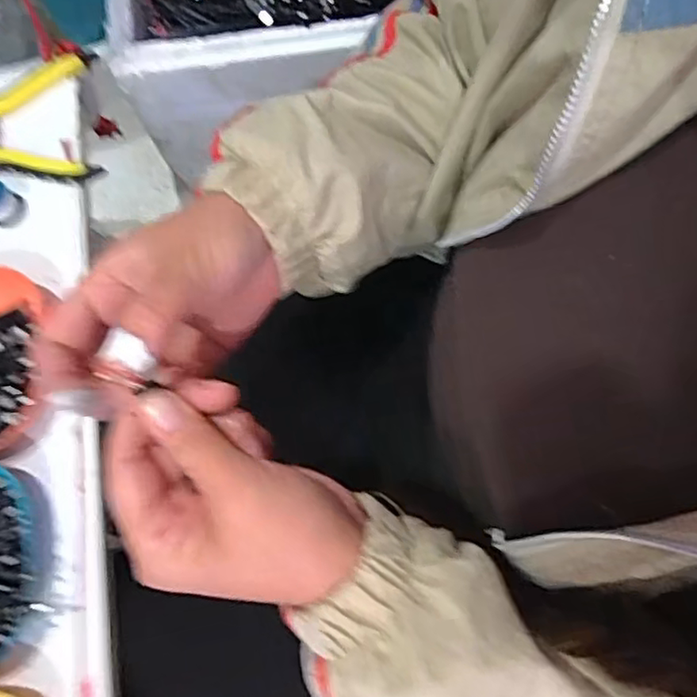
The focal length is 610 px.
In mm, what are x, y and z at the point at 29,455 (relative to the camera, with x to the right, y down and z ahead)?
(-226, 75, 440)

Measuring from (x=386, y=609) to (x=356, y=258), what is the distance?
17.3 centimetres

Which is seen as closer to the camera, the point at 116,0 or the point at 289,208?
the point at 289,208

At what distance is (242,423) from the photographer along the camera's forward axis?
0.914ft

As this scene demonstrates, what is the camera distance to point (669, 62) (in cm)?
18.7

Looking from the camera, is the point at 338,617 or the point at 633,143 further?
the point at 338,617

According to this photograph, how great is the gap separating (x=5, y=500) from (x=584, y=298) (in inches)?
15.30

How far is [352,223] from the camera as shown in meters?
0.314

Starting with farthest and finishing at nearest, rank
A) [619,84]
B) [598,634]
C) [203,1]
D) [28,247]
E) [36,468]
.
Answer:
[203,1], [28,247], [36,468], [598,634], [619,84]

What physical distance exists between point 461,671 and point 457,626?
16mm

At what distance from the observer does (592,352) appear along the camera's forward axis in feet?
0.788

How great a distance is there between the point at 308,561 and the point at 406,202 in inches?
8.18

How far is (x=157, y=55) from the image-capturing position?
1.776 ft

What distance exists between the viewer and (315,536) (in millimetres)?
249

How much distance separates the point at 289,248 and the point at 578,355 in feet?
0.471

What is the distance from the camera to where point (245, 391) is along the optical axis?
462mm

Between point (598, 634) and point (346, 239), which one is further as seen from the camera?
point (346, 239)

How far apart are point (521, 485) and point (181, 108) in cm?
50.4

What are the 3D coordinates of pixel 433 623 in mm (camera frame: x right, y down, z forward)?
(34, 109, 247)

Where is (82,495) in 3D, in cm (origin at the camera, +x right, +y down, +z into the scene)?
(-18.5, 10.2, 43.1)

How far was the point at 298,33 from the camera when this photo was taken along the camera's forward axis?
0.541 metres

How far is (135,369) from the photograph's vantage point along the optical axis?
0.821 feet

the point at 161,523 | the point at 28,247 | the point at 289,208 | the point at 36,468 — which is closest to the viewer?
the point at 161,523
